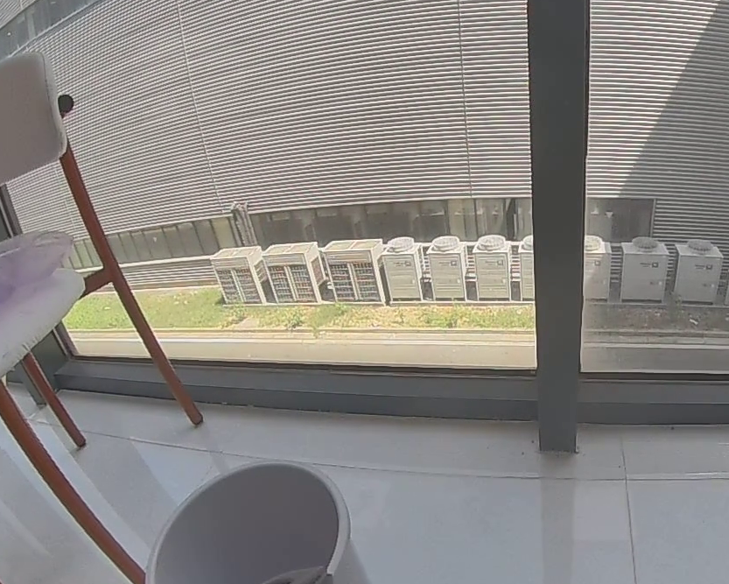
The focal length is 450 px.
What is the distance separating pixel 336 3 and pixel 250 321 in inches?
25.74

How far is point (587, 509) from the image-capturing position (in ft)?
1.933

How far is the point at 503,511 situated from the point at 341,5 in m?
0.829

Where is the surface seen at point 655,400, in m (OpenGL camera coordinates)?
(0.507, -0.190, -0.682)

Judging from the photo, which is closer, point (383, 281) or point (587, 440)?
point (587, 440)

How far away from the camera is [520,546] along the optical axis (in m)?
0.573

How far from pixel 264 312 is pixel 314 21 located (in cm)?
57.3

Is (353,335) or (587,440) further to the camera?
(353,335)

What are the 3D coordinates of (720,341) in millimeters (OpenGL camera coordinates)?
(645, -79, -663)

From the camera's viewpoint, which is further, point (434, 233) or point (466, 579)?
point (434, 233)

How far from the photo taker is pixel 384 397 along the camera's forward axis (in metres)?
0.902

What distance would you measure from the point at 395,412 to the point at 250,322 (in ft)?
1.269

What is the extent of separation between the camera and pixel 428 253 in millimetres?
823

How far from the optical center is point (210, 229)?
98.8 centimetres

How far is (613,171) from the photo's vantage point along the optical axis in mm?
634

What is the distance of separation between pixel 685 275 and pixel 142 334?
3.407 ft

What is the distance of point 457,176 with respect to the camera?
74.2cm

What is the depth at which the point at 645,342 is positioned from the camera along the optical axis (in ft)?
2.383

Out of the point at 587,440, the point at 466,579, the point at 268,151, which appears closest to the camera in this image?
the point at 466,579

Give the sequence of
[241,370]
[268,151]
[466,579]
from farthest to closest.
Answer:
[241,370]
[268,151]
[466,579]

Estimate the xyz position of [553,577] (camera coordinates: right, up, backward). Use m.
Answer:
(0.233, -0.392, -0.512)

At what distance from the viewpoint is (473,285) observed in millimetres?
816

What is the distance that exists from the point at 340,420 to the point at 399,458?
0.594 ft
